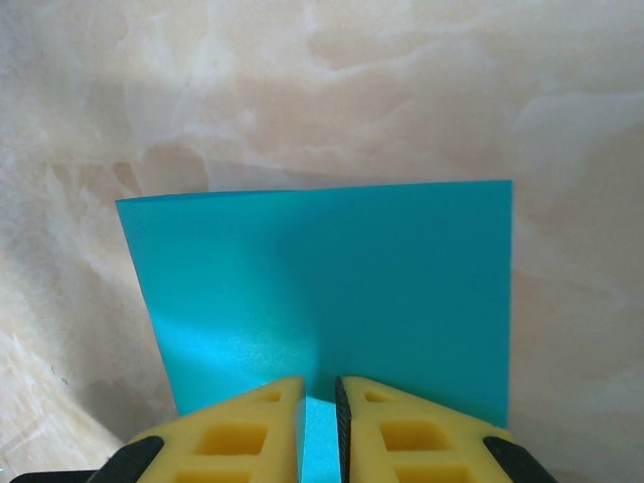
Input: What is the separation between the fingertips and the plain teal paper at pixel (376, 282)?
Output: 3.3 cm.
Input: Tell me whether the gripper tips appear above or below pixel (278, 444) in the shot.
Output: Above.
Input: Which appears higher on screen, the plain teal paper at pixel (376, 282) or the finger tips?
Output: The plain teal paper at pixel (376, 282).
